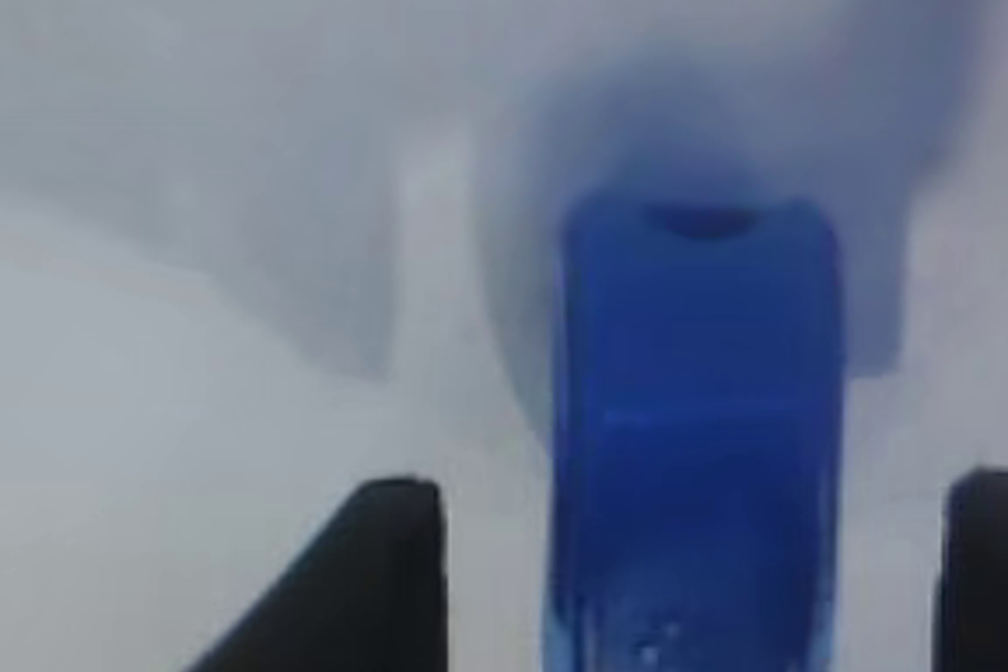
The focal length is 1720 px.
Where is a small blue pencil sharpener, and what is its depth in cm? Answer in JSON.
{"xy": [701, 316], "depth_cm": 11.3}
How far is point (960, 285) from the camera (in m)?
0.139
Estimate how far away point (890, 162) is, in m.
0.135
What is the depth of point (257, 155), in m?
0.134
